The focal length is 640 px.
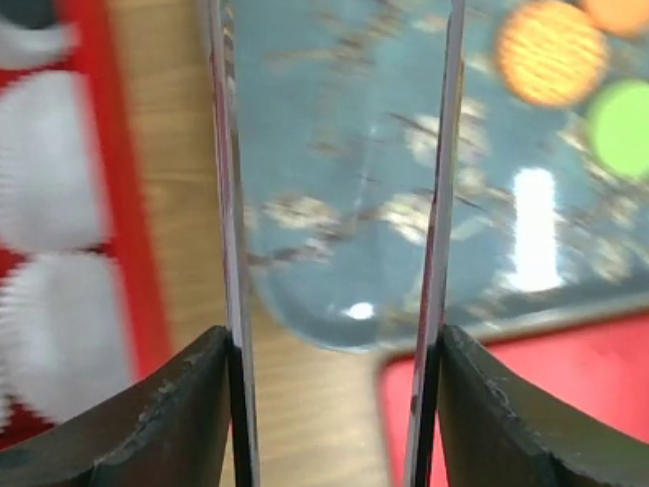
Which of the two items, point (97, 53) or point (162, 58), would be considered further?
point (162, 58)

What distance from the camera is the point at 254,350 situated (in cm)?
31.5

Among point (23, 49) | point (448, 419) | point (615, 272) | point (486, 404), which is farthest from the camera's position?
point (615, 272)

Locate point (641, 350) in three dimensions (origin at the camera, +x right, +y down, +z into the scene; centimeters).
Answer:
(16.3, 5.5, 32.1)

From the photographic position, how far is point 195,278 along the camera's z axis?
31.3 centimetres

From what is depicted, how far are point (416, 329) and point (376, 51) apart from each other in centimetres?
13.4

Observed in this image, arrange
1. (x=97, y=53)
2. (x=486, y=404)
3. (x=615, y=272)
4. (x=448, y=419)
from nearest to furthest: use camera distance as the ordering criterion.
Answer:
(x=486, y=404), (x=448, y=419), (x=97, y=53), (x=615, y=272)

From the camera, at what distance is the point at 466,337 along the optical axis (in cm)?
13.1

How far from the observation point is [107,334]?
29.7cm

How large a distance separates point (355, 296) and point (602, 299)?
121mm

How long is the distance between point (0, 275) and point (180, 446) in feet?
0.736

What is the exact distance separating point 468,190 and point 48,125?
198 mm

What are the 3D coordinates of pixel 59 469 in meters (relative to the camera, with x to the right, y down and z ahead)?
(-0.029, 0.025, 0.070)

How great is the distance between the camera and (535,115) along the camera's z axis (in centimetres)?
30.8

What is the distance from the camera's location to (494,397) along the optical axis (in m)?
0.097

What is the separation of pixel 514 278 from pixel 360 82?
12.1cm

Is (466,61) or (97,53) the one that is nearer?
(97,53)

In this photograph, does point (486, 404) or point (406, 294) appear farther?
point (406, 294)

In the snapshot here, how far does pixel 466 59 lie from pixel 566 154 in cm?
6.7

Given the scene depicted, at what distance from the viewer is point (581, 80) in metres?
0.298

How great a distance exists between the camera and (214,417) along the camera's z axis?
12.8 centimetres

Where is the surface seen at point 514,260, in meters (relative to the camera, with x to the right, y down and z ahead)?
(0.094, 0.009, 0.312)

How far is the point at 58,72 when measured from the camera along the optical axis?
0.285 meters
